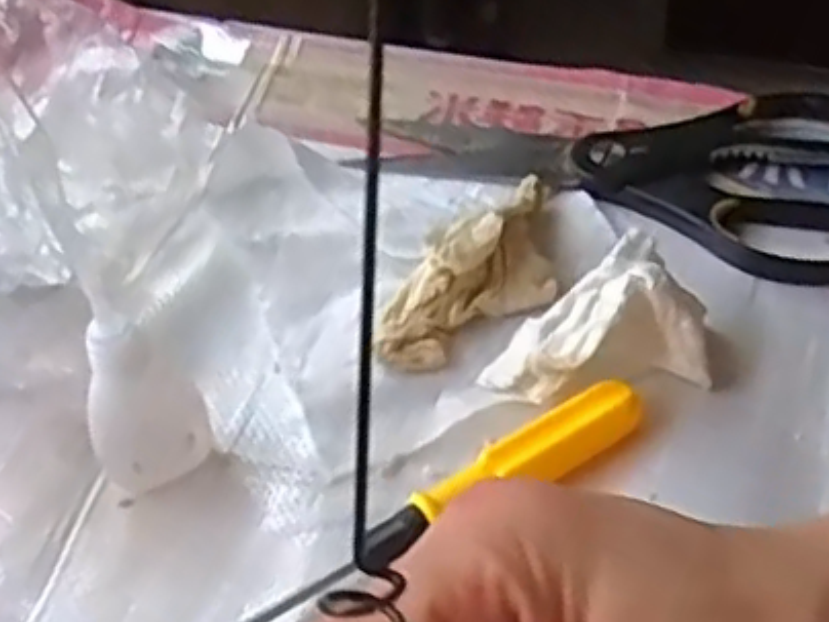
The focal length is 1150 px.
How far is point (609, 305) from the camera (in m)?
0.359
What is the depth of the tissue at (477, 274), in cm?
40.1
